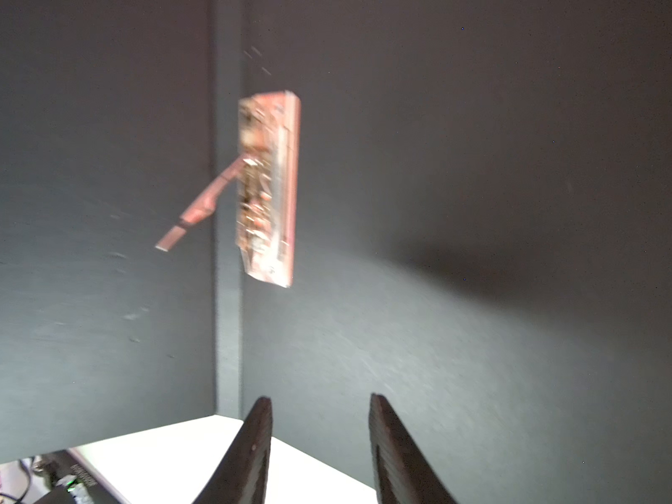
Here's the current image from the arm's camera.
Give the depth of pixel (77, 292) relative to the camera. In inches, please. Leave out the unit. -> 5.4
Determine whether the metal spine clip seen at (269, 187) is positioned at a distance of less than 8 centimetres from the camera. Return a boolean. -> false
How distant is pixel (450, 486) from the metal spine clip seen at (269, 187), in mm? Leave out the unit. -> 178
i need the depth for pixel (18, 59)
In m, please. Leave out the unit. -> 0.112
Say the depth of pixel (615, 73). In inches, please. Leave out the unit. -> 4.1
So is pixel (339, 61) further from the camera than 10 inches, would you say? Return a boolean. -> false
